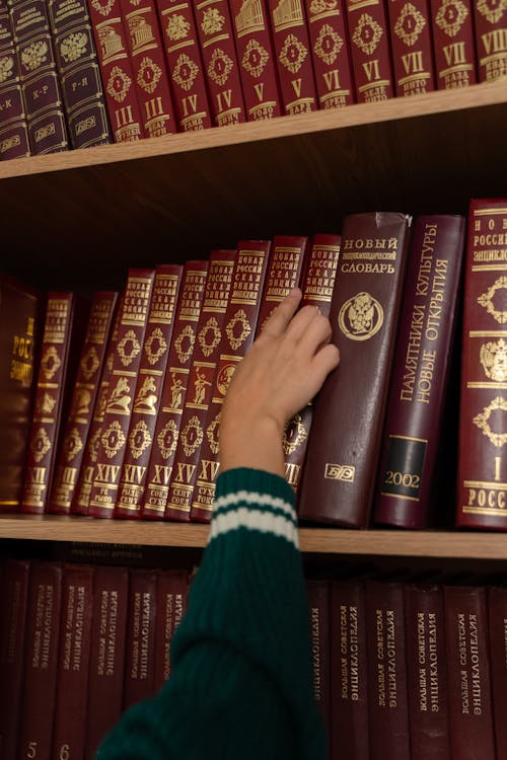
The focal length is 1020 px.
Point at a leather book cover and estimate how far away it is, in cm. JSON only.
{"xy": [357, 370], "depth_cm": 85.8}
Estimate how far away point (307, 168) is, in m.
0.92
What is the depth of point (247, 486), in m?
0.78
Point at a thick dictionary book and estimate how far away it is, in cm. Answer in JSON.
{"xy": [419, 372], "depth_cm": 85.2}
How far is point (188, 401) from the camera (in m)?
0.94
